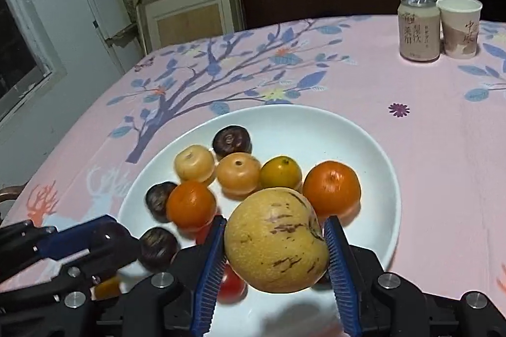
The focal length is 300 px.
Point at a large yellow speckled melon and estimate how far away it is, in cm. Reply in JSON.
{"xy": [276, 247], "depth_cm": 9.6}
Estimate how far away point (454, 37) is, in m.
0.364
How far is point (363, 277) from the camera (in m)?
0.082
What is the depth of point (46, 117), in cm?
108.5
